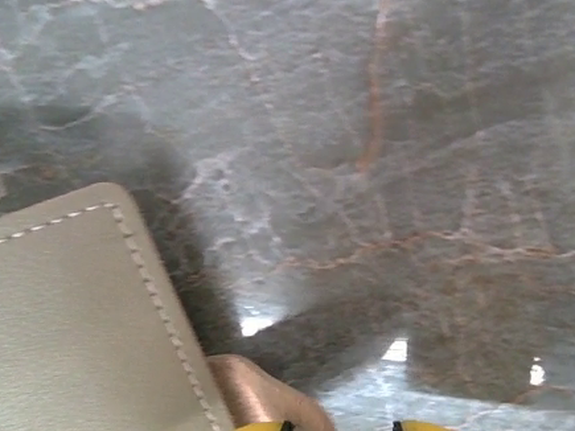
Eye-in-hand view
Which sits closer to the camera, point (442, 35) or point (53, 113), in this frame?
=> point (442, 35)
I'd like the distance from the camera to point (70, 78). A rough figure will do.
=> 103 mm
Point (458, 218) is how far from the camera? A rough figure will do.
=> 88 mm
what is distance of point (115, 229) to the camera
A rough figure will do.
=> 99 mm
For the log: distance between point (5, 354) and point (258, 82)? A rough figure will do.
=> 64 mm
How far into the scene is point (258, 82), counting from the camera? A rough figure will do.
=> 92 mm
